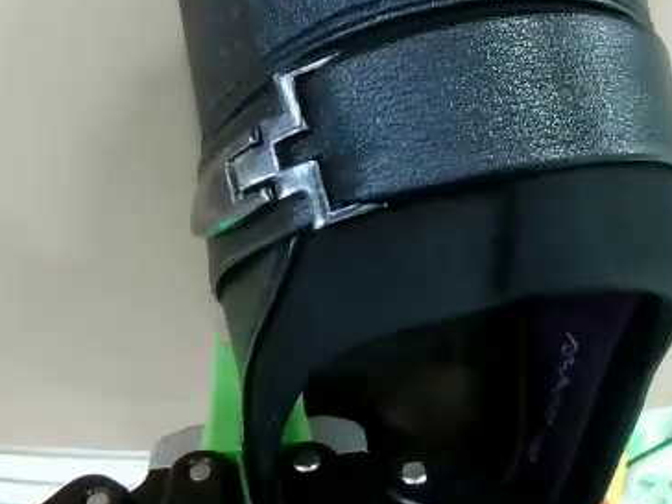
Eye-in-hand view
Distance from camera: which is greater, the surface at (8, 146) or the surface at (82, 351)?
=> The surface at (82, 351) lies farther out.
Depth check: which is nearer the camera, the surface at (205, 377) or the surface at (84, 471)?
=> Pretty sure it's the surface at (205, 377).
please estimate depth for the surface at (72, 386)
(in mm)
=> Roughly 211 millimeters from the viewpoint.
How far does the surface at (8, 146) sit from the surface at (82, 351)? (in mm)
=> That's roughly 73 millimeters.
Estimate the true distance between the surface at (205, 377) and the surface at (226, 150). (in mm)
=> Best guess: 136 millimeters.
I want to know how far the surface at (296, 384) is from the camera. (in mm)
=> Maybe 99 millimeters.
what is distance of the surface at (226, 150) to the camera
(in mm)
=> 98 millimeters, roughly.
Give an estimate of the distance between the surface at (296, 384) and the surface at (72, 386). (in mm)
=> 142 millimeters
